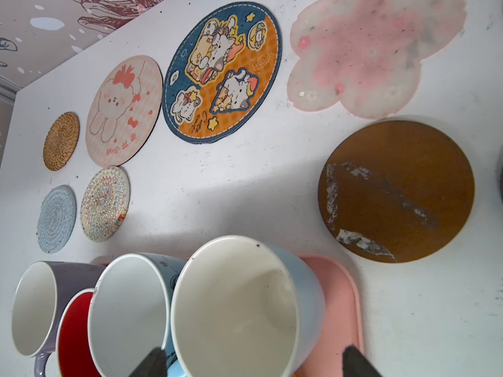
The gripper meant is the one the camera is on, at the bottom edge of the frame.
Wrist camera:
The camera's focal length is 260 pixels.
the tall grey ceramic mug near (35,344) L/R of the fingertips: left
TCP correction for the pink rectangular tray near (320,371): right by 5.4 centimeters / down by 11.3 centimeters
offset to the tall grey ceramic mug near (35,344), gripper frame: left by 22.7 centimeters / down by 14.3 centimeters / forward by 11.7 centimeters
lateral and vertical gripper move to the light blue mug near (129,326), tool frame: left by 10.1 centimeters / down by 8.1 centimeters
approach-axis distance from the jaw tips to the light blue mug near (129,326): 8.4 centimeters
